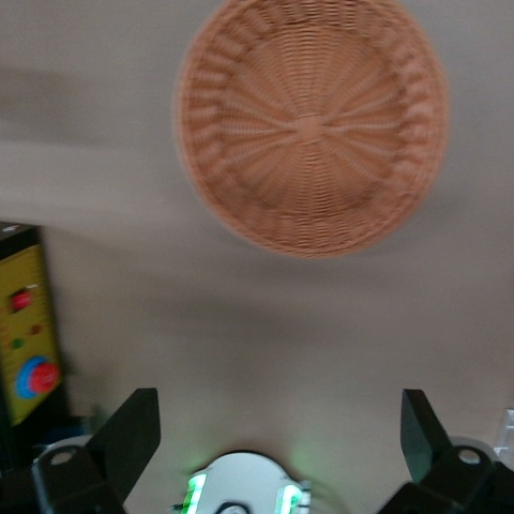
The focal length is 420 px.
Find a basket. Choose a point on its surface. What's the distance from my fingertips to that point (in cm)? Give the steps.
Where the fingertips would meet: pixel (283, 395), depth ≈ 16.3 cm
Basket: pixel (313, 101), depth ≈ 47.8 cm
Ahead = object depth − fingertip depth = 47.8 − 16.3 = 31.5 cm
Right of the fingertips ≈ 1.1 cm
Down from the fingertips ≈ -23.8 cm
Straight-line distance = √(ahead² + right² + down²) = √(31.5² + 1.1² + (-23.8)²) = 39.5 cm
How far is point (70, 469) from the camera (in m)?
0.101
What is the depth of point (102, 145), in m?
0.523
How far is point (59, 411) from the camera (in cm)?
65.9
